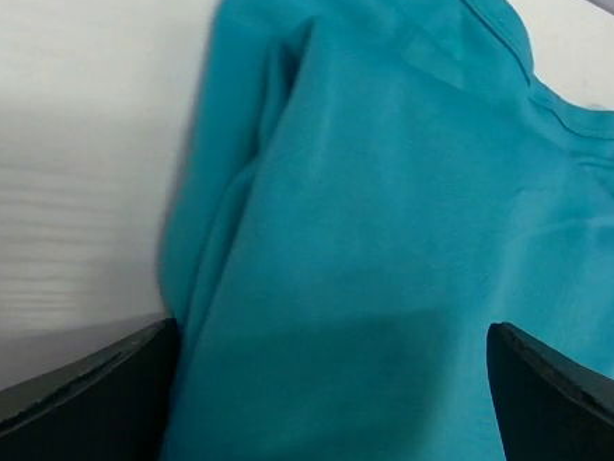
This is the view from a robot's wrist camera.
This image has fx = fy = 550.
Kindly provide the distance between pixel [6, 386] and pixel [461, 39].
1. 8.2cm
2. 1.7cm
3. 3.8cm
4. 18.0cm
4
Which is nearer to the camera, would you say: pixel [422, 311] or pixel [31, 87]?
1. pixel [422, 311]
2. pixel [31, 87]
2
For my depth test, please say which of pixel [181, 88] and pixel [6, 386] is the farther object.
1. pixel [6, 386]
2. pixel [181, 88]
2
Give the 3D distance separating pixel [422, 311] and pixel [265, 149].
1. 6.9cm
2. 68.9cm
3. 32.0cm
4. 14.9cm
1
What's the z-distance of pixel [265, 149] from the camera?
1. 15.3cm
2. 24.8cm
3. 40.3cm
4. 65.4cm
1
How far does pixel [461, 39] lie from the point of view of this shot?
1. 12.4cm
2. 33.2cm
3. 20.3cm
3
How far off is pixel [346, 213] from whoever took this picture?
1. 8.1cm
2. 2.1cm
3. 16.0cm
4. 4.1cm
3
